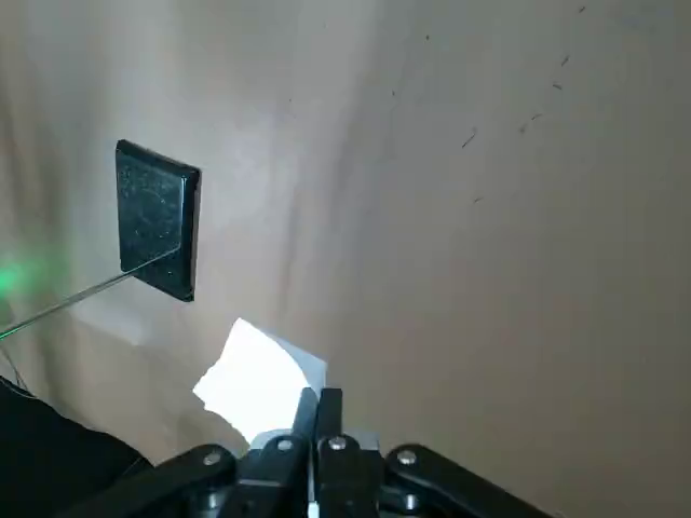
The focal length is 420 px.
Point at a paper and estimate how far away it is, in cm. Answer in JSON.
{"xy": [260, 375], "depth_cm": 17.3}
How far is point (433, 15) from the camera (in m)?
0.367
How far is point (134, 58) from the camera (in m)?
0.509
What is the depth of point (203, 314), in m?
0.633
